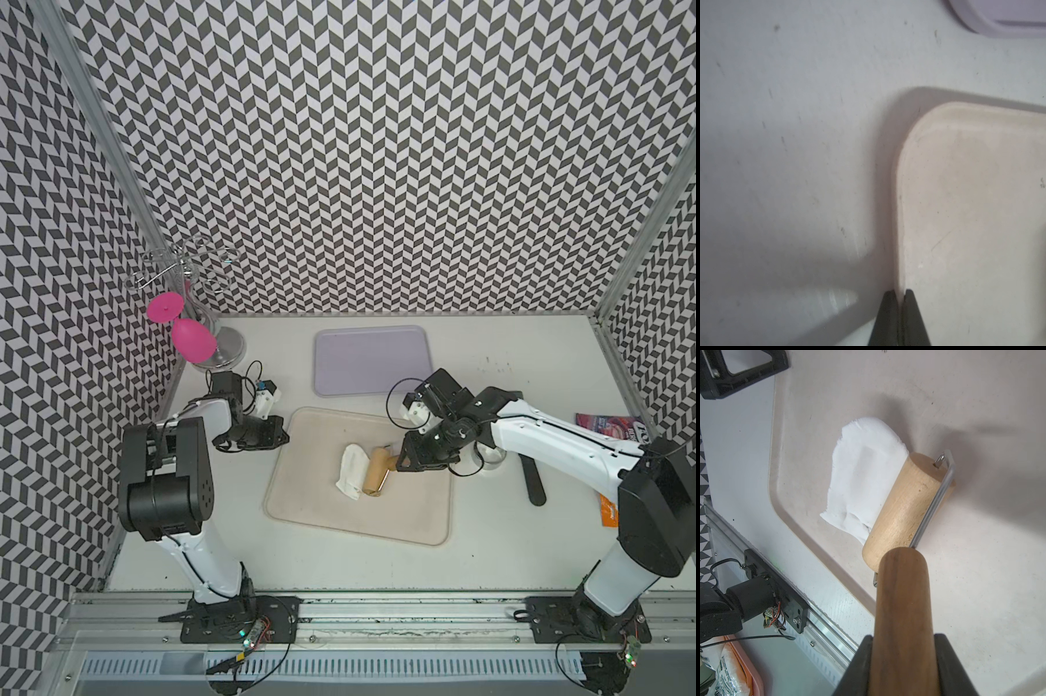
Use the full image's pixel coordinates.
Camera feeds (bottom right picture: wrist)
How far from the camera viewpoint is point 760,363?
235mm

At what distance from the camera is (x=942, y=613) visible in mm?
185

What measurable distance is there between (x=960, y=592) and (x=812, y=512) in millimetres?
201

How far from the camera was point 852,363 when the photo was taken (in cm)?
18.2

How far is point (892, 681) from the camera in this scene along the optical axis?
6.2cm

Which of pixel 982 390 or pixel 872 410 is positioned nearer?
pixel 982 390

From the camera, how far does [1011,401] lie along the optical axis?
12.1cm

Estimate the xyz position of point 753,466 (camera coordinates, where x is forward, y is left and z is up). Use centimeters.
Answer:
(33.8, 19.5, 8.7)

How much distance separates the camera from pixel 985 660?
0.168 metres

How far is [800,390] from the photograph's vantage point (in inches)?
8.95

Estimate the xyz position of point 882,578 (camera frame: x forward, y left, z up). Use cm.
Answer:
(9.5, -0.5, -2.6)

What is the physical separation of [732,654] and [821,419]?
0.763m

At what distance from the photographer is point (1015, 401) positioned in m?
0.120

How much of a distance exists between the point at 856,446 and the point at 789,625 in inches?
15.16

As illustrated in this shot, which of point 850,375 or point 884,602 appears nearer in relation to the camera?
point 884,602

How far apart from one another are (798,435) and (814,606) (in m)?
0.247

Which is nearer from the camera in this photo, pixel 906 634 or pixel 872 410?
pixel 906 634

